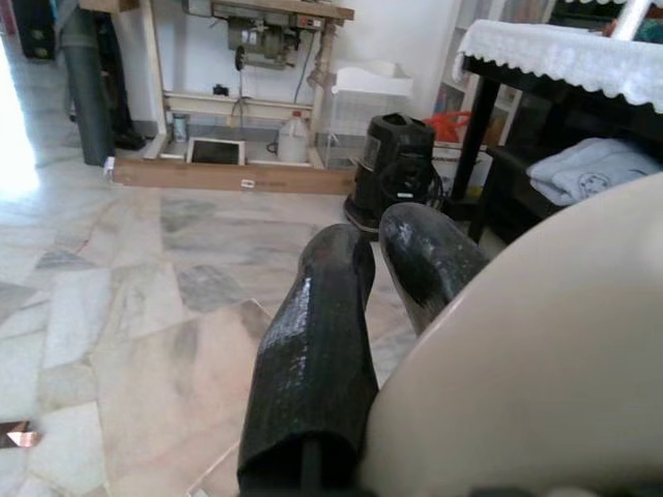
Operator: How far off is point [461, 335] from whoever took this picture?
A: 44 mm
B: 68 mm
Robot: B: 68 mm
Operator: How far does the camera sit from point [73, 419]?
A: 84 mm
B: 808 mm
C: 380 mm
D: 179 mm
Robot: B: 808 mm
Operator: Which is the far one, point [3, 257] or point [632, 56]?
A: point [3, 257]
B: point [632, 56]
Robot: A: point [3, 257]
